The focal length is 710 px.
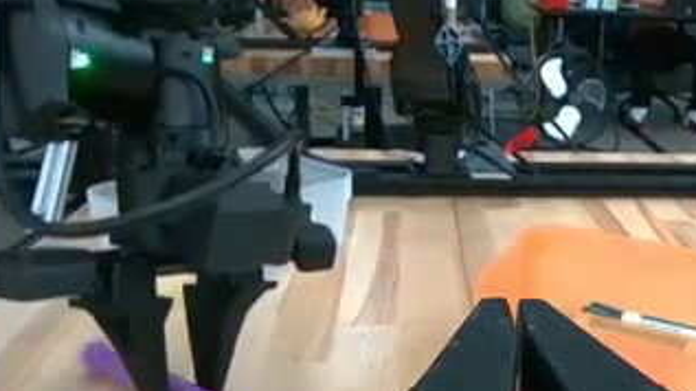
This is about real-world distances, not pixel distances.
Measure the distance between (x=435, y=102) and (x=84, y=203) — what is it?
369 mm

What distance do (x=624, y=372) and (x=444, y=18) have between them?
0.64 meters

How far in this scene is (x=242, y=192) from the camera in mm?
371

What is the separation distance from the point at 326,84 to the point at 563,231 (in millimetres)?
1279

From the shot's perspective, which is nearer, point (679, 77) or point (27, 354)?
point (27, 354)

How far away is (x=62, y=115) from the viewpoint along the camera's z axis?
0.34m

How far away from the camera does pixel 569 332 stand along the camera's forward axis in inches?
3.47

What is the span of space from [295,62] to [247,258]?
4.536 ft

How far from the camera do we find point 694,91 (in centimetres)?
397.8

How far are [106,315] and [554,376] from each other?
0.33m

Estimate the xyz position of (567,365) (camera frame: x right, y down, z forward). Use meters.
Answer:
(0.025, 0.020, 0.079)

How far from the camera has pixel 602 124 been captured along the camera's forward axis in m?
3.45

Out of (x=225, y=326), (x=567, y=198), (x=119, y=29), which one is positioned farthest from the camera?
(x=567, y=198)

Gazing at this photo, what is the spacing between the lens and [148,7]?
367 millimetres

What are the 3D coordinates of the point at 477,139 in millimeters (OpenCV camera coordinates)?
(150, -64, 811)

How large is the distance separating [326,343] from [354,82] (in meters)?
1.27

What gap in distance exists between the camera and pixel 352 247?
0.64 metres

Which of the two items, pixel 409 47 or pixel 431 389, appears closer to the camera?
pixel 431 389

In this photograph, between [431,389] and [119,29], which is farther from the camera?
[119,29]

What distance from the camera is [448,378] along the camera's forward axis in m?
0.08

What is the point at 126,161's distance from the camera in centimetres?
38.7

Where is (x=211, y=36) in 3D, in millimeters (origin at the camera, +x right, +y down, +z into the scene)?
(-71, -85, 403)

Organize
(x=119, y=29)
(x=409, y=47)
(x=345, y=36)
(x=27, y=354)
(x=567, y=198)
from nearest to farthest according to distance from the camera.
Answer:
1. (x=119, y=29)
2. (x=27, y=354)
3. (x=409, y=47)
4. (x=567, y=198)
5. (x=345, y=36)
